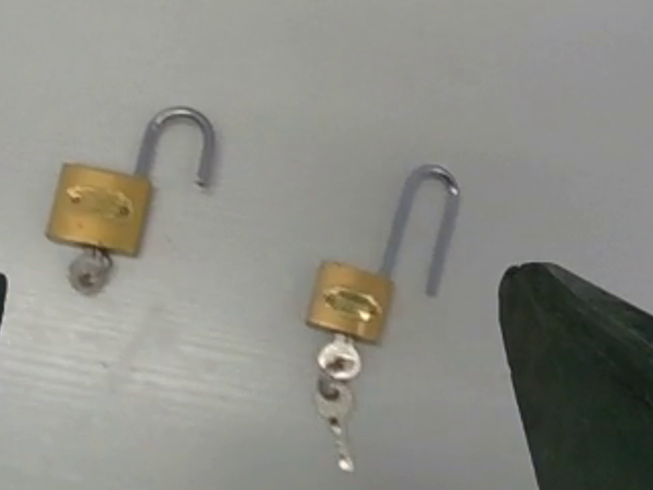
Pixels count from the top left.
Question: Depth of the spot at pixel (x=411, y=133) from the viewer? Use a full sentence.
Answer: Relative to the camera, the spot at pixel (x=411, y=133) sits at a depth of 38.0 cm.

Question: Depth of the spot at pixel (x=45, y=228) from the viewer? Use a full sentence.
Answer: Relative to the camera, the spot at pixel (x=45, y=228) sits at a depth of 35.1 cm.

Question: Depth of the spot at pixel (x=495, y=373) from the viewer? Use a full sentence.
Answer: Relative to the camera, the spot at pixel (x=495, y=373) sits at a depth of 36.4 cm.

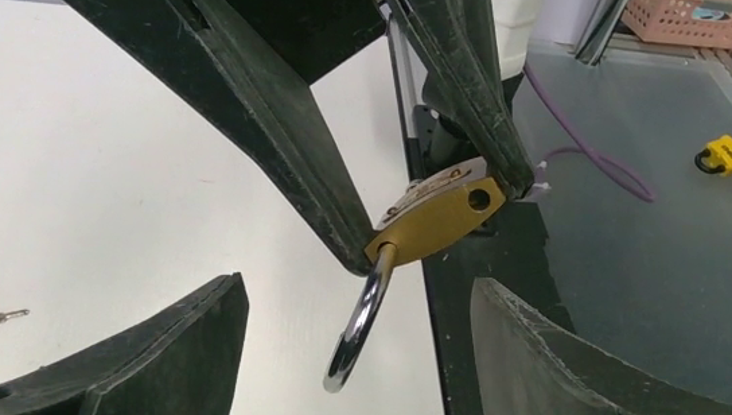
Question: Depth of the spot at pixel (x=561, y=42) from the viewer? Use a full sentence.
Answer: Relative to the camera, the spot at pixel (x=561, y=42) sits at a depth of 86.6 cm.

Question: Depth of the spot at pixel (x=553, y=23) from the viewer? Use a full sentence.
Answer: Relative to the camera, the spot at pixel (x=553, y=23) sits at a depth of 84.9 cm.

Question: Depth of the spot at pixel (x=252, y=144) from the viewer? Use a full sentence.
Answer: Relative to the camera, the spot at pixel (x=252, y=144) sits at a depth of 14.7 cm.

